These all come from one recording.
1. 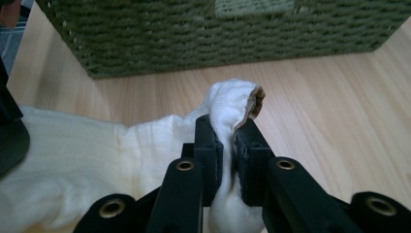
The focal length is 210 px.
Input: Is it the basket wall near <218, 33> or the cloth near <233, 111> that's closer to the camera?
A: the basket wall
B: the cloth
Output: B
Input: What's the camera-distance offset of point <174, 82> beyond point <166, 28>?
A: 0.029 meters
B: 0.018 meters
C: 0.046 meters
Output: C
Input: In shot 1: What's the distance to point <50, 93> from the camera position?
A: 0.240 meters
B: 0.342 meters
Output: A
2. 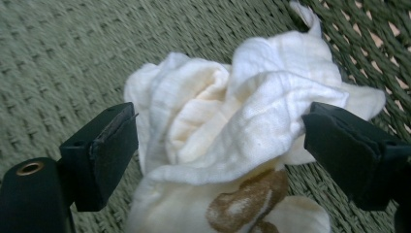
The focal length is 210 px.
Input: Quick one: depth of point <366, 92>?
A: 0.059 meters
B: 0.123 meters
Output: B
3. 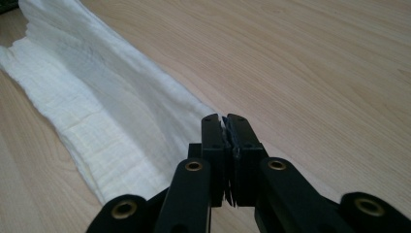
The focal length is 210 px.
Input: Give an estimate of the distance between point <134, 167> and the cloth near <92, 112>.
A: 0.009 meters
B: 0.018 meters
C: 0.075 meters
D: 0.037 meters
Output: C
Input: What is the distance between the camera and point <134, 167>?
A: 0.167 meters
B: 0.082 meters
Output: A
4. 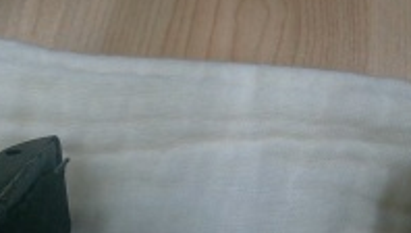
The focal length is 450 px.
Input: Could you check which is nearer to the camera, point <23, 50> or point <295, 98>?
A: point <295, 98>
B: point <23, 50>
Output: A
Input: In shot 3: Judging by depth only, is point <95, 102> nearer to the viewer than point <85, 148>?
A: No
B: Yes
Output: A
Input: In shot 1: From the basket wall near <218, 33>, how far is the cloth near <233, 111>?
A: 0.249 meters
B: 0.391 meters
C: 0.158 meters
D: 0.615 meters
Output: C
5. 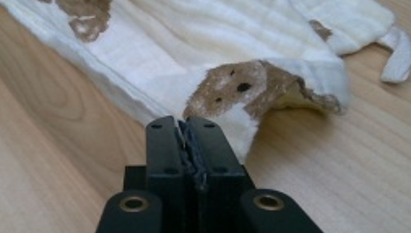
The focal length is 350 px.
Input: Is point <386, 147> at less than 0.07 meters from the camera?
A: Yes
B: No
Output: B
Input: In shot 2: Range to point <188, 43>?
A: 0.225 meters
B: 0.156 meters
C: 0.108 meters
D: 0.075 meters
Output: B
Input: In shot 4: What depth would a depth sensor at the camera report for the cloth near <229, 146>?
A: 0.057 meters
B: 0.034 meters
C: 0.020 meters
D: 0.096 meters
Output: D
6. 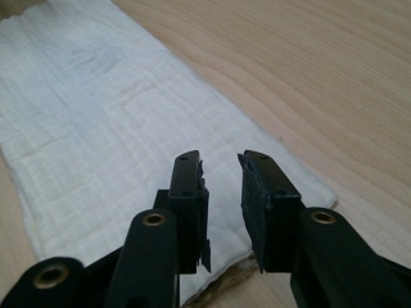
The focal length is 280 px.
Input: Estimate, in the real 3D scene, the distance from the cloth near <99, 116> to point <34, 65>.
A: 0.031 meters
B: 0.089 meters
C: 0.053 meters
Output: B
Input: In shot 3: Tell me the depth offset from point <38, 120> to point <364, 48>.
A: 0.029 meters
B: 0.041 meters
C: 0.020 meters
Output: B
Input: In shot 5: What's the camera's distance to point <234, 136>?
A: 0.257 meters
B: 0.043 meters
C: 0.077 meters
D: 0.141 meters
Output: D
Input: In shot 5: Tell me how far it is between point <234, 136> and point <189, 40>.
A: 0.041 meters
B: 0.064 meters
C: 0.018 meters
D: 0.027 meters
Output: B
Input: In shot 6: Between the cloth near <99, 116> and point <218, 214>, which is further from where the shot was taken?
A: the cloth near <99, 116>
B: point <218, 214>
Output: A
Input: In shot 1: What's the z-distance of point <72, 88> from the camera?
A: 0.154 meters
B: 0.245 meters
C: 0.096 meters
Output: B
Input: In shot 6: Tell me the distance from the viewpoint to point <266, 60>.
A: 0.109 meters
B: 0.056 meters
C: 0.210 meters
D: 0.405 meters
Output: C
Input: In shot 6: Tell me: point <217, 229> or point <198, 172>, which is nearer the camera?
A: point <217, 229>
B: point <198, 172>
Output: B
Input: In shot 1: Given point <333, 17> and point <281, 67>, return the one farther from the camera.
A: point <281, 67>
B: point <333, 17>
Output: A
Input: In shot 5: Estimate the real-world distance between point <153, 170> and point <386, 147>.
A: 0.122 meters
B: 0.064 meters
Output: A
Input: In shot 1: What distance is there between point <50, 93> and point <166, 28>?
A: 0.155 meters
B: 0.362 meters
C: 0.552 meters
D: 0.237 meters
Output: A
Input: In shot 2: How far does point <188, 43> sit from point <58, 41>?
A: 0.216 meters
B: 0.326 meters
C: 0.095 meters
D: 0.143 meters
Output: C
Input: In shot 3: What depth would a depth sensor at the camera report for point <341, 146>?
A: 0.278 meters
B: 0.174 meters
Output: B
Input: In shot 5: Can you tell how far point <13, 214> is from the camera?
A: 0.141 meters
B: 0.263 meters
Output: A
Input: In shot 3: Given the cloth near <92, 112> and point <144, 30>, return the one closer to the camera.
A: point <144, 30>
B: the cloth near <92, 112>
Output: B
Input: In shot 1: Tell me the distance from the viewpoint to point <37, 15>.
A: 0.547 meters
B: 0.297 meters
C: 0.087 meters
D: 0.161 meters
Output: B
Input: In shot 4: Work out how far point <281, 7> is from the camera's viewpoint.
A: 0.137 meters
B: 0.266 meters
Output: A
